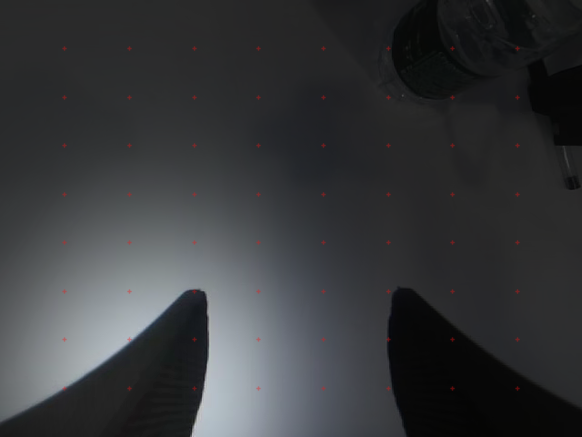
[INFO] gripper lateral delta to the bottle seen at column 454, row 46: Right 3.2 in
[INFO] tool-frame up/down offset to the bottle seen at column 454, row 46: Up 2.7 in
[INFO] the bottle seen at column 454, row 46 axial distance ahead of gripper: 5.8 in
